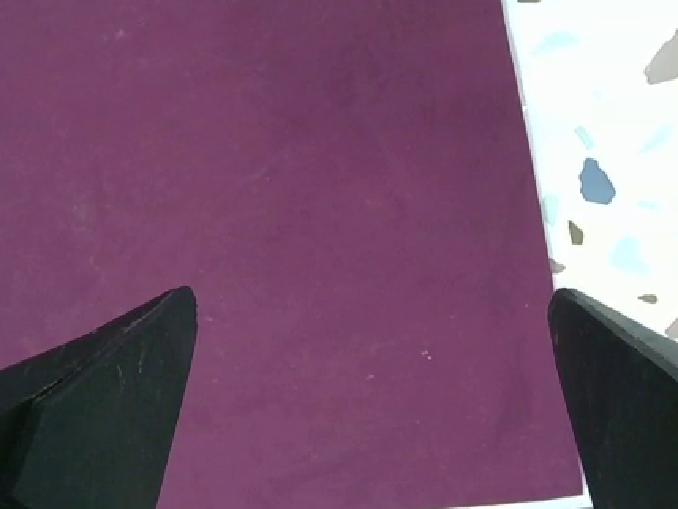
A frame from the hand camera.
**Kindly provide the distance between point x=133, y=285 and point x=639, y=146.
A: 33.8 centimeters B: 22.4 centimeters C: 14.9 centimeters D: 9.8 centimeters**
B: 22.4 centimeters

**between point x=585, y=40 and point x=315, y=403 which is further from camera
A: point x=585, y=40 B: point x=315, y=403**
B: point x=315, y=403

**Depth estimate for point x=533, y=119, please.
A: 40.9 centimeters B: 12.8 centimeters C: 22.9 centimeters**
C: 22.9 centimeters

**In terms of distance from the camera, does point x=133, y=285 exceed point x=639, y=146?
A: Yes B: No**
A: Yes

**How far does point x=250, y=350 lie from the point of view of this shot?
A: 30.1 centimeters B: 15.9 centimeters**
A: 30.1 centimeters

